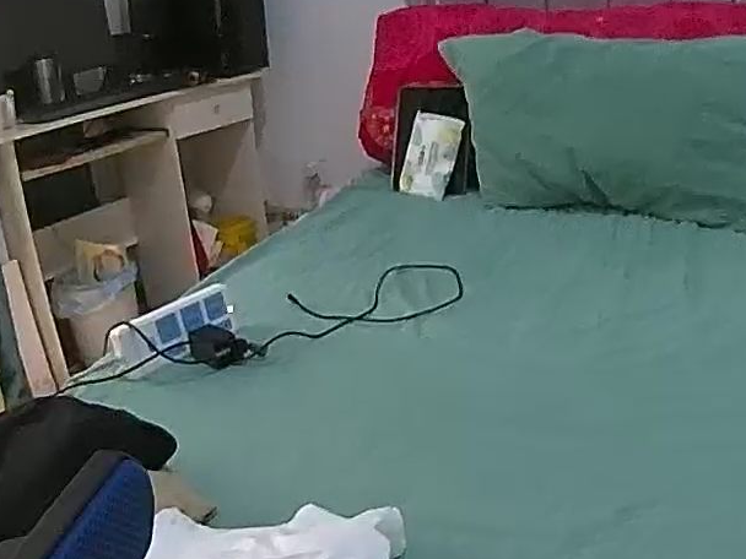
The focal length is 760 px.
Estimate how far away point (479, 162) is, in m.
1.47
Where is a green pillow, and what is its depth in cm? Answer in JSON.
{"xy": [676, 130], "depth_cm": 127.1}
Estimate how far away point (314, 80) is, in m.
2.15
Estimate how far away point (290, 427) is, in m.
0.78
